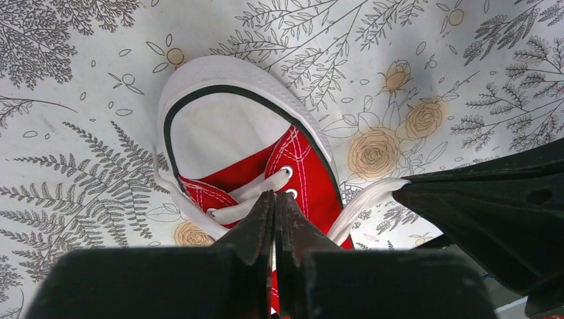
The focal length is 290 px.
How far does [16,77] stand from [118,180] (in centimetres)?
7.9

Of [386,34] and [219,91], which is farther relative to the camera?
[386,34]

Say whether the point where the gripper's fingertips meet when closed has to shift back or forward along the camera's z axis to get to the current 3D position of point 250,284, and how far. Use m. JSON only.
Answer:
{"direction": "back", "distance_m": 0.103}

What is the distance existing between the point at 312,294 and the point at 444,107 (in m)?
0.206

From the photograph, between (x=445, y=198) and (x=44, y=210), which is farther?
(x=44, y=210)

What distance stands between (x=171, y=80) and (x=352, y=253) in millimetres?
140

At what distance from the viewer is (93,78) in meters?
0.165

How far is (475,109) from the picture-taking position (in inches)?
7.90

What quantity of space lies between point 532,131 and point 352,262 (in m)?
0.259

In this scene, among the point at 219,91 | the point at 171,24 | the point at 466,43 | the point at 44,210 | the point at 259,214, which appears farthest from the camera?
the point at 44,210

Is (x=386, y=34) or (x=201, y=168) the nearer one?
(x=201, y=168)

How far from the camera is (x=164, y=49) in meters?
0.163

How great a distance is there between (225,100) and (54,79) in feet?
0.362

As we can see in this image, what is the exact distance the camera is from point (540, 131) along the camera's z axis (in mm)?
215

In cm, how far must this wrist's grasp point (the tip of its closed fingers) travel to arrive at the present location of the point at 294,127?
3.8

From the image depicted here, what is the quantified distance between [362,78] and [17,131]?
0.710 feet

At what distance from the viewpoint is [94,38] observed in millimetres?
156

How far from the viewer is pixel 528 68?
0.627 ft

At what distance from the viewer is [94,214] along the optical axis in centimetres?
20.5

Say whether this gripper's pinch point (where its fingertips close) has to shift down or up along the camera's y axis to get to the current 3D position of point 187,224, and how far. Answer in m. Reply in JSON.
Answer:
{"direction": "down", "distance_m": 0.028}

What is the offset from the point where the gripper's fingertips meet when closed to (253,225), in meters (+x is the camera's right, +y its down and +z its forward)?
(-0.008, 0.002, -0.054)

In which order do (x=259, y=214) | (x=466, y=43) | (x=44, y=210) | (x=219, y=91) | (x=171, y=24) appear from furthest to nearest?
(x=44, y=210) > (x=466, y=43) > (x=171, y=24) > (x=219, y=91) > (x=259, y=214)

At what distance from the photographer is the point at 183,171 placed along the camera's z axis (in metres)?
0.150

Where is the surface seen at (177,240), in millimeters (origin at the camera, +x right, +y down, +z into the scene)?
(-83, 61, 223)

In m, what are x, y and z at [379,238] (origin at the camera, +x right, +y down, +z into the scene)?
(0.083, 0.065, 0.245)

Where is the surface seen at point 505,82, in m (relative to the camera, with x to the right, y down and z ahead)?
(0.152, -0.055, 0.194)

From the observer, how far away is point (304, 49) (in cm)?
17.1
